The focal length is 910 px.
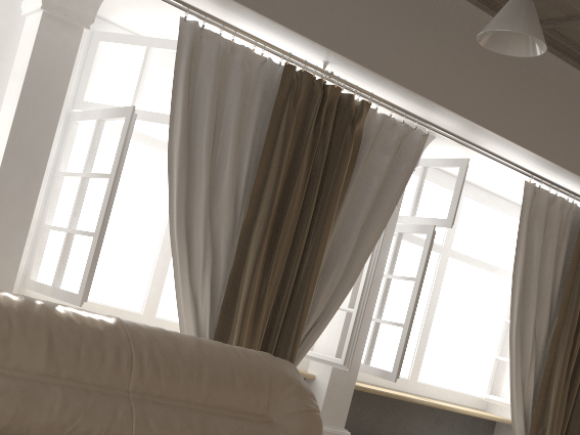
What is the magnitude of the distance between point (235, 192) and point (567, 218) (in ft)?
7.97

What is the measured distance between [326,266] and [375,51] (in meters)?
1.07

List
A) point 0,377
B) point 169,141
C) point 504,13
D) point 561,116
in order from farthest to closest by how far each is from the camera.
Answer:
1. point 561,116
2. point 169,141
3. point 0,377
4. point 504,13

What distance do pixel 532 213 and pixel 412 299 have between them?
95 cm

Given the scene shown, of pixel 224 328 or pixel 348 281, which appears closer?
pixel 224 328

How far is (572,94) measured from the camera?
530 cm

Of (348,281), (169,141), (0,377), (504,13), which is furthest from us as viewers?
(348,281)

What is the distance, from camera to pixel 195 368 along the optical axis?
128 inches

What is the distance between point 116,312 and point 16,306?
1.86 metres

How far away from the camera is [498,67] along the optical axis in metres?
4.92

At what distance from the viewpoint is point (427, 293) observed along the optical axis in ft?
20.3

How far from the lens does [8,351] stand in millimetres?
2792

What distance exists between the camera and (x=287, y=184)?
4267 millimetres

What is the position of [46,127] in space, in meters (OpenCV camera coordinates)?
(-1.08, -0.40, 3.99)

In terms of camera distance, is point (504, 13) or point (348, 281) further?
point (348, 281)

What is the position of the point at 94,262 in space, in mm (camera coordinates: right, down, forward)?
(-857, 197, 3938)

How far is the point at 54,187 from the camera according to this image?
4.47 metres

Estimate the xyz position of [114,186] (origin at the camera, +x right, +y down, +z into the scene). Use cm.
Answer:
(-77, -13, 397)

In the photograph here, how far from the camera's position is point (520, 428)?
5.51 metres

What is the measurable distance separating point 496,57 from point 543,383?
198 centimetres

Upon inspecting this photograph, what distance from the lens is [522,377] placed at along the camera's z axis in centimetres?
552

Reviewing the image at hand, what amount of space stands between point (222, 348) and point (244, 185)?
988mm

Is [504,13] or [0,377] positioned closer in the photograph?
[504,13]
